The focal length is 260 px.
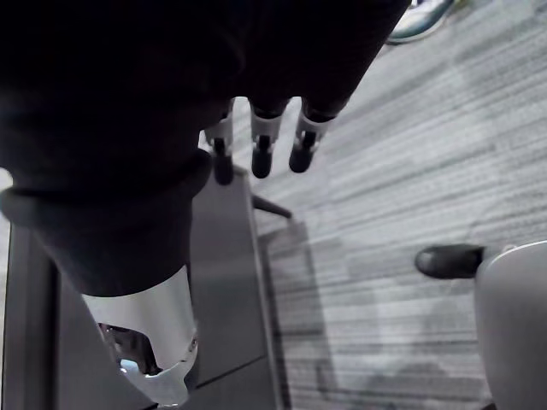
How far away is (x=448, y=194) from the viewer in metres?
0.531

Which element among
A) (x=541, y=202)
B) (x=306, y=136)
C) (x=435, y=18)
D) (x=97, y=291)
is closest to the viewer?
(x=97, y=291)

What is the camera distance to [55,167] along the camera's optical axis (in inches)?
1.60

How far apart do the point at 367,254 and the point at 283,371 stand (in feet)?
1.308

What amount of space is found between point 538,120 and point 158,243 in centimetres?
68.5

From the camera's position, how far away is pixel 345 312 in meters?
0.622

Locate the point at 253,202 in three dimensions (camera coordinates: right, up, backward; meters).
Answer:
(-0.033, 0.030, -0.602)

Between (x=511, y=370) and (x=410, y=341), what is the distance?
43.3 cm

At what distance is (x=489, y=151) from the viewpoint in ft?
1.636

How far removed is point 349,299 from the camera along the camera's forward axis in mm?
621

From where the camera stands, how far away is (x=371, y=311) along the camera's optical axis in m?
0.589

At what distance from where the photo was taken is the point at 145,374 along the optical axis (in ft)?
0.247

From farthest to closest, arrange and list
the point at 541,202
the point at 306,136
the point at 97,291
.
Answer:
1. the point at 541,202
2. the point at 306,136
3. the point at 97,291

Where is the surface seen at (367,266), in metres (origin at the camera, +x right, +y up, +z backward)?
(0.237, -0.123, -0.604)

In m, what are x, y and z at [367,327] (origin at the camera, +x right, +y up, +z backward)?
(0.232, -0.260, -0.589)

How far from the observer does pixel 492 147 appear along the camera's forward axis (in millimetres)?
496

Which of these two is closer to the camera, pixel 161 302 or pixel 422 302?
pixel 161 302

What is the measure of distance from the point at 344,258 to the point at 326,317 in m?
0.157

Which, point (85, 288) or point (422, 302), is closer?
point (85, 288)

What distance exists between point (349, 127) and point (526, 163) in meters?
0.356

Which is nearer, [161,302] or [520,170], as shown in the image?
[161,302]

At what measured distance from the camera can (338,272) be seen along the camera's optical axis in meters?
0.643

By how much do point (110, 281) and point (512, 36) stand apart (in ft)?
2.536
